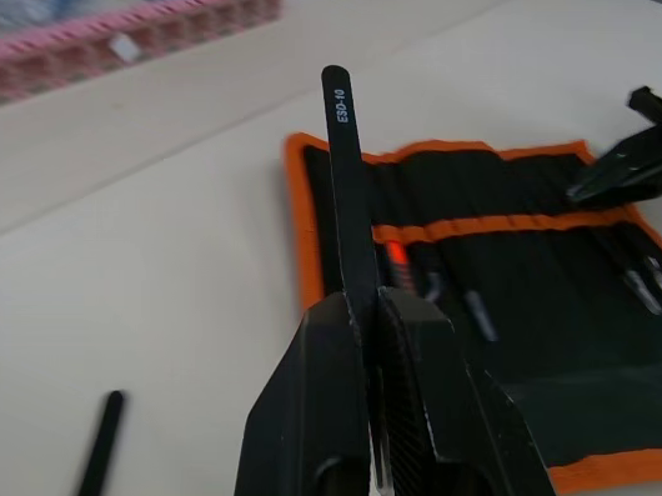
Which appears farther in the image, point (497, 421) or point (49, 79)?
point (49, 79)

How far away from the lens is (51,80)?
0.326 meters

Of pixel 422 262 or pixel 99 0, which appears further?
pixel 99 0

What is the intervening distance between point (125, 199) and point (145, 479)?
6.14 inches

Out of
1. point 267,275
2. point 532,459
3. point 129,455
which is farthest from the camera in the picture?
point 267,275

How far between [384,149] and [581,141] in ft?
0.455

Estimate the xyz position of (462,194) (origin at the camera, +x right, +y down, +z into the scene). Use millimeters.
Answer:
(76, -31, 286)

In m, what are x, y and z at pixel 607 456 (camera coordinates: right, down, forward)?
(0.107, 0.081, 0.188)

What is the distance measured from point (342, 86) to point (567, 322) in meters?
0.172

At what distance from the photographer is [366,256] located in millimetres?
104

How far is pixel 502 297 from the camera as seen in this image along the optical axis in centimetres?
24.1

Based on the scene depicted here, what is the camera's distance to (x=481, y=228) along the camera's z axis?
26.9 cm

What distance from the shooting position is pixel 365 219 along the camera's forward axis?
110 millimetres

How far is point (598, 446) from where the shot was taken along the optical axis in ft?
0.627

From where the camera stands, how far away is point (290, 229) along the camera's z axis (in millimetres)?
264

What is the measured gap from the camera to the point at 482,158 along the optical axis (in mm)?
310

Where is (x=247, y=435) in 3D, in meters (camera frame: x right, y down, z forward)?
(-0.011, 0.024, 0.062)

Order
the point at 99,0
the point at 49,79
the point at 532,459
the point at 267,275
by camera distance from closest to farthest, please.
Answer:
the point at 532,459 < the point at 267,275 < the point at 49,79 < the point at 99,0

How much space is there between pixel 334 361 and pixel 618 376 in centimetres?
20.3

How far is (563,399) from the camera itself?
207 millimetres

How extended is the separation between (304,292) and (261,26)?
29.9cm

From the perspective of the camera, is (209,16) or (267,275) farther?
(209,16)

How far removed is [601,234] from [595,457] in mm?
137
